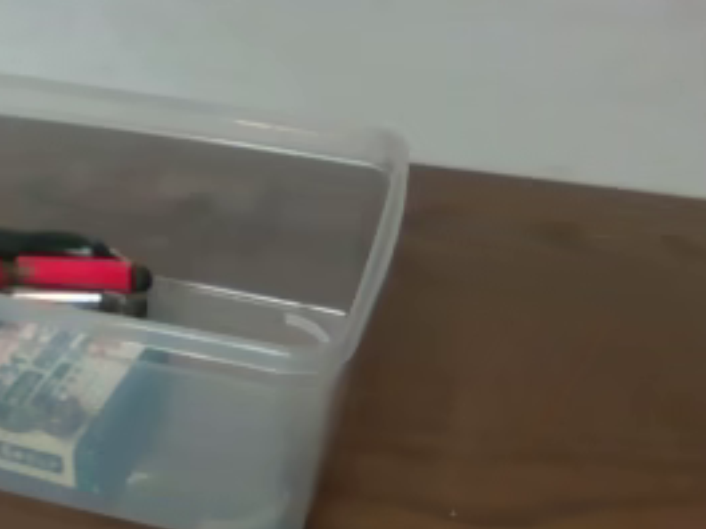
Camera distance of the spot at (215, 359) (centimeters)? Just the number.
25.0
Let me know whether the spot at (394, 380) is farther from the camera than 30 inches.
Nope
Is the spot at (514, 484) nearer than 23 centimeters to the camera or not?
Nope
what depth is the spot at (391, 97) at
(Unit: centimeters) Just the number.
60.1
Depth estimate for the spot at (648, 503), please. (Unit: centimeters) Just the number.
35.5
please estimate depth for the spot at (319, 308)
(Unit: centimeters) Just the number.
44.5
